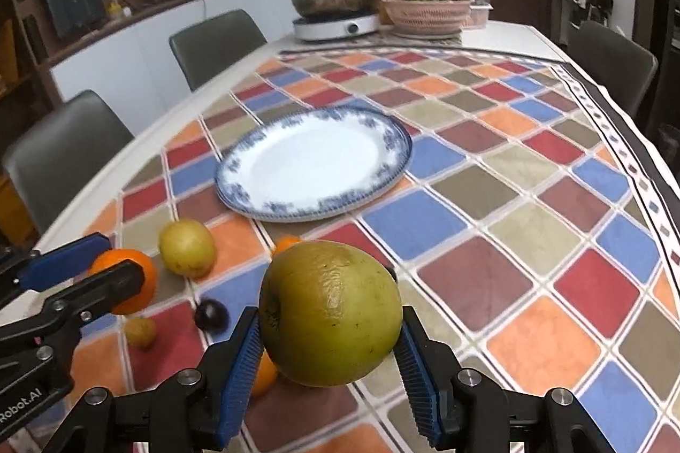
Query: Which way along the image's horizontal axis does the orange at 150,279 need to go to meet the green-brown apple? Choose left or right.
a. left
b. right
Result: b.
Query: In terms of distance from the camera, is the orange at 150,279 closer or farther than the empty blue-rimmed white plate at 238,189?
a. closer
b. farther
Result: a.
Query: Looking at the orange at 150,279, would the green-brown apple have to come closer to the camera or go farther from it to end up there?
a. farther
b. closer
Result: a.
Query: Quick one: the green-brown apple narrower than 7 centimetres?
a. No
b. Yes
Result: b.
Query: quick one: in the image, would the empty blue-rimmed white plate at 238,189 go down or up to get to the green-brown apple?
a. up
b. down
Result: b.
